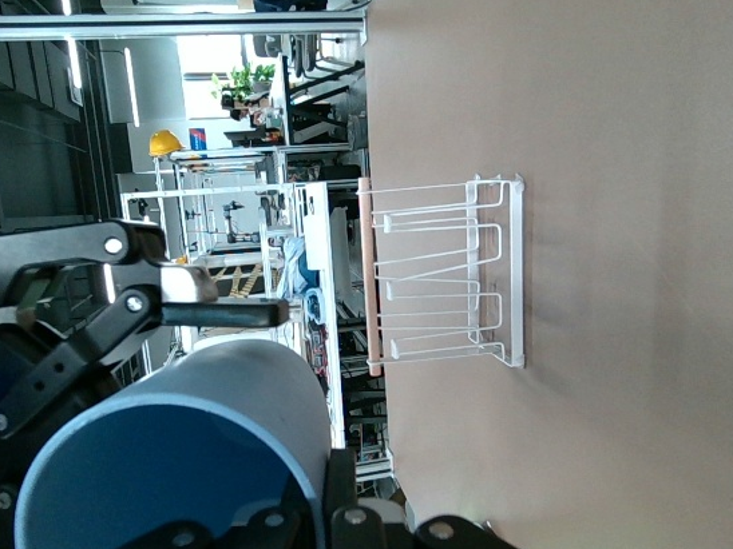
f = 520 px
Q: The spot at (534,496) — depth? (Unit: cm) Tell me briefly.
A: Estimated at 65.8cm.
Q: How far into the scene is the spot at (601,386), counting from the camera? (Unit: cm) Tell me briefly.
A: 50.4cm or so.
Q: Depth of the spot at (423,476) from the viewer? (Unit: cm) Tell me briefly.
A: 118.5cm.
Q: Please give distance of the spot at (423,476) from the spot at (462,548). (Unit: cm) Tell me briefly.
A: Around 116.4cm.
Q: Tell me: the spot at (645,55) or the spot at (278,540), which is nearer the camera? Answer in a sentence.
A: The spot at (278,540) is closer.
